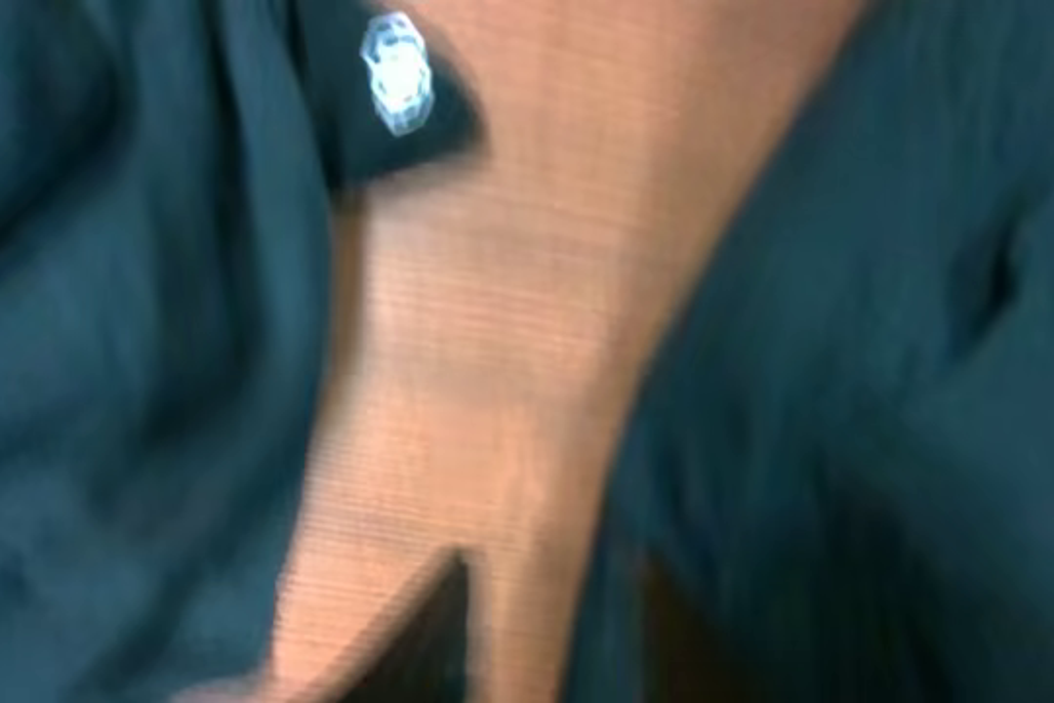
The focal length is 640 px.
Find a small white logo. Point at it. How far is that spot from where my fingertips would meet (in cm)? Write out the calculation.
Where the fingertips would meet: pixel (549, 576), depth ≈ 9.5 cm
Small white logo: pixel (395, 57), depth ≈ 18.1 cm
Forward = object depth - fingertip depth = 18.1 - 9.5 = 8.6 cm
Right of the fingertips ≈ -4.5 cm
Down from the fingertips ≈ -11.8 cm
Distance = √(forward² + right² + down²) = √(8.6² + (-4.5)² + (-11.8)²) = 15.3 cm
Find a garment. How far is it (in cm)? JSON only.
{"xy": [157, 127], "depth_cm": 14.4}
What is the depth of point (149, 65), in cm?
14.6
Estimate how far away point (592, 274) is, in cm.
21.3
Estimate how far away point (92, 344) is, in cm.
13.1
